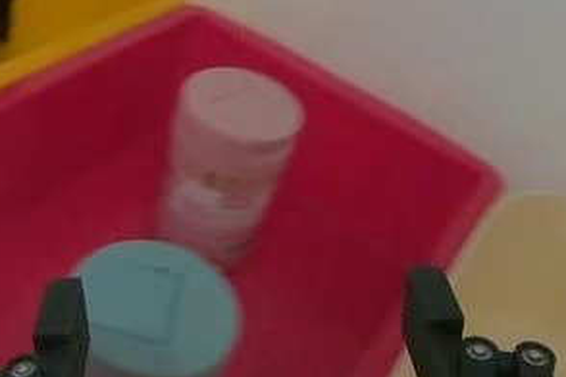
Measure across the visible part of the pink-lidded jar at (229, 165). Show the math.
Physical size ≈ 4.8 cm
Opposite edges: (172, 138), (278, 188)
Apparent size = √((278 − 172)² + (188 − 138)²) = 117 px
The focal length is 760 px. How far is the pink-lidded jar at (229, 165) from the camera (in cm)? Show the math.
Depth = focal length × physical size ÷ apparent size = 760 × 4.8 ÷ 117 = 31.2 cm
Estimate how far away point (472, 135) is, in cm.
41.6
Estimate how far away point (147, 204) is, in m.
0.363
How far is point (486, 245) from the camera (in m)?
0.315
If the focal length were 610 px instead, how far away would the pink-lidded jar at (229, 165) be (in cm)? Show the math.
Depth = focal length × physical size ÷ apparent size = 610 × 4.8 ÷ 117 = 25.0 cm
